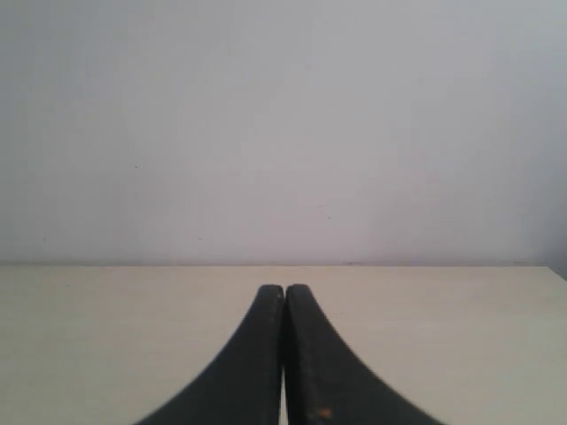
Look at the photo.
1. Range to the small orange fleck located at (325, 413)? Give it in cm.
approx. 6.3 centimetres
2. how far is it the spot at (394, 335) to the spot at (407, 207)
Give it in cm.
approx. 24.2 centimetres
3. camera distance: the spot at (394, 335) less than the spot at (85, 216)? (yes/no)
yes
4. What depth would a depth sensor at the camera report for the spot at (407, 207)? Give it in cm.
approx. 71.5 centimetres
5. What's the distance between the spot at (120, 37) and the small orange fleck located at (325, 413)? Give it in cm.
approx. 64.9 centimetres
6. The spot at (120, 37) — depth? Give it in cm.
approx. 61.4 centimetres
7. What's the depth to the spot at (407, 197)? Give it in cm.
approx. 70.9 centimetres
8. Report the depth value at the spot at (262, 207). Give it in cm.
approx. 70.6 centimetres
